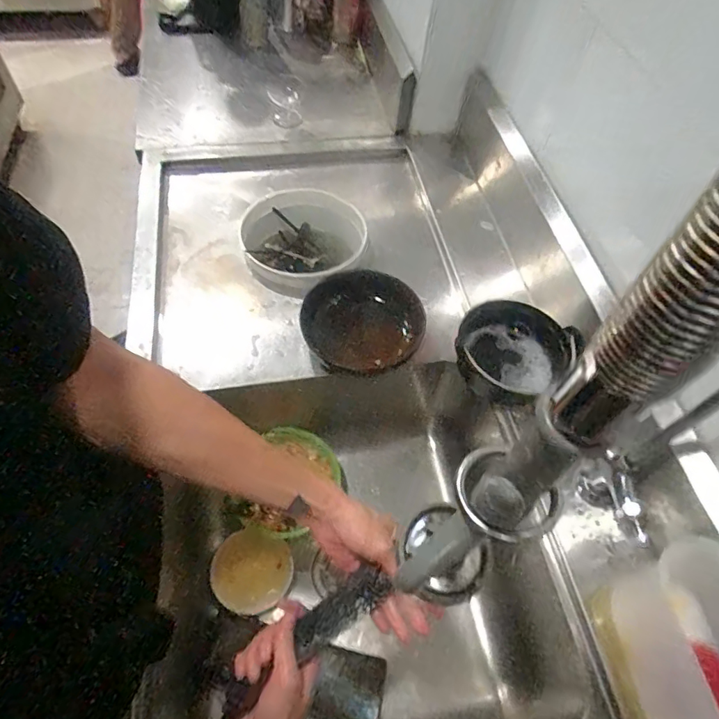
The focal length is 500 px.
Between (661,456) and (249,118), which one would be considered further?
(249,118)

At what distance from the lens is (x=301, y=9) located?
4.375 ft

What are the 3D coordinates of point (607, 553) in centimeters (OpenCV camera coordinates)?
(32.5, 25.4, 65.2)

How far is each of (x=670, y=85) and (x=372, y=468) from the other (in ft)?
2.73

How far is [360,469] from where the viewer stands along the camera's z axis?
1035 mm

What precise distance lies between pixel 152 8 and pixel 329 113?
25.80 inches

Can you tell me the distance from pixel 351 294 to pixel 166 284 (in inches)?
12.84

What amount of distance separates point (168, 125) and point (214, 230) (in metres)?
0.33

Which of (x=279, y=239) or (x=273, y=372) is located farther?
(x=279, y=239)

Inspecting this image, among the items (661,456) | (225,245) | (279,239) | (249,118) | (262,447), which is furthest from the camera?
(249,118)

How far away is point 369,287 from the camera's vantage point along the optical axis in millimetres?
819

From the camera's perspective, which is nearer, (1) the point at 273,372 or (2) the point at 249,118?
(1) the point at 273,372

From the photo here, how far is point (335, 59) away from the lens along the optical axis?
3.969 ft

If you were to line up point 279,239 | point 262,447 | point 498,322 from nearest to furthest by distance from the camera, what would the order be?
point 262,447, point 498,322, point 279,239

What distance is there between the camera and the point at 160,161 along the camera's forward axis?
103.5 cm

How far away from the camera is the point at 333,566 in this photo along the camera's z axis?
0.54m

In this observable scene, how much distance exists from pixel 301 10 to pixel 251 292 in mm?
946

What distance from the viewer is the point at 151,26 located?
1355mm

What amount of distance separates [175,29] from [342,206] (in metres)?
0.82

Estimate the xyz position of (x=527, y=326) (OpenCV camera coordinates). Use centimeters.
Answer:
(25.8, -5.1, 76.8)

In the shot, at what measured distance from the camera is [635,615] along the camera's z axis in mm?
603

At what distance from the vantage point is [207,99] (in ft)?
3.89

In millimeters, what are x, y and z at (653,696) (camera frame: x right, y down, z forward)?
(332, 381, 562)
